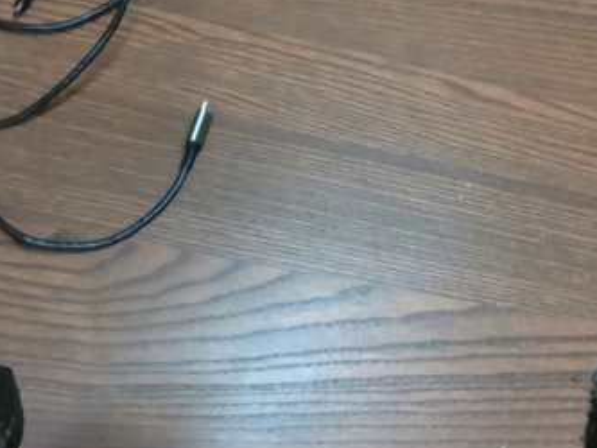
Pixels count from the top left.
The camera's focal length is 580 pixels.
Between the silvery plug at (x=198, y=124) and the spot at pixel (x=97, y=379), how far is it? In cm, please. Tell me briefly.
Just about 16cm.
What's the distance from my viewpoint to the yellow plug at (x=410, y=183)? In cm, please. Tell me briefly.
No yellow plug in view, so I can't say.
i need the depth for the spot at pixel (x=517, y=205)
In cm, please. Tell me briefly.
Around 39cm.
